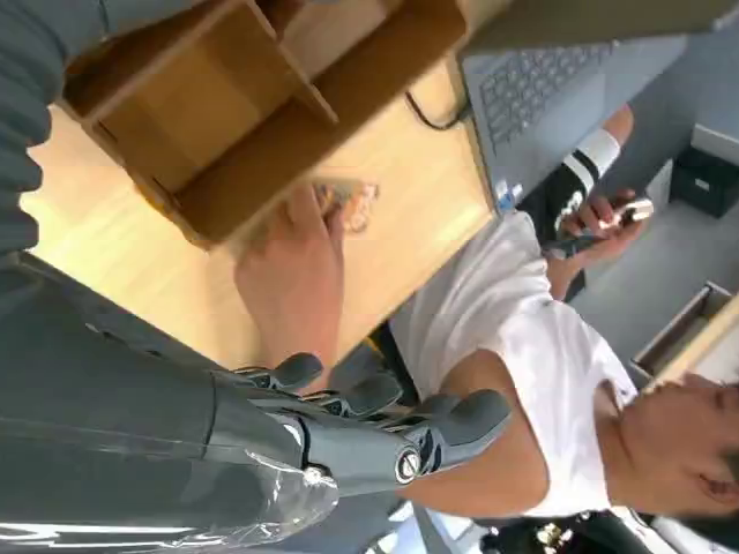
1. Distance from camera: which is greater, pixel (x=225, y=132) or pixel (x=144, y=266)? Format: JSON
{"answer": "pixel (x=144, y=266)"}
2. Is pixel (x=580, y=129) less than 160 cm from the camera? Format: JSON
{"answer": true}
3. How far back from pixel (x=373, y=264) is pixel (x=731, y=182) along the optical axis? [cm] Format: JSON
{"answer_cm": 188.3}
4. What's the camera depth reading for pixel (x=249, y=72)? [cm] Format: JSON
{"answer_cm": 29.0}
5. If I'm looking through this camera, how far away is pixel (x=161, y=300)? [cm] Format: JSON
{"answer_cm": 42.8}
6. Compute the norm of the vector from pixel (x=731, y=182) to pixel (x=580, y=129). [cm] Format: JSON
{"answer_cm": 237.1}
